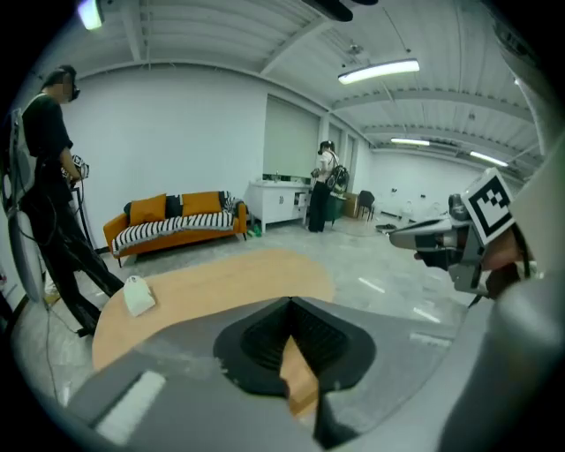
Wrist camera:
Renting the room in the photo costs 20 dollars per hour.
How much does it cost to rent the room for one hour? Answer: 20 dollars
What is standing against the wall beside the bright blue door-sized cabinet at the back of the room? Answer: The cabinet is white, not blue.
depth of the table at x=204, y=283
Report lengths in m. Answer: 0.5 m
So which is further, point x=255, y=230 or point x=289, y=179? Answer: Point x=289, y=179
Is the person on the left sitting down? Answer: No, the person on the left is standing.
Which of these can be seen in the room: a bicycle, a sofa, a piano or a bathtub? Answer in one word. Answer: Sofa
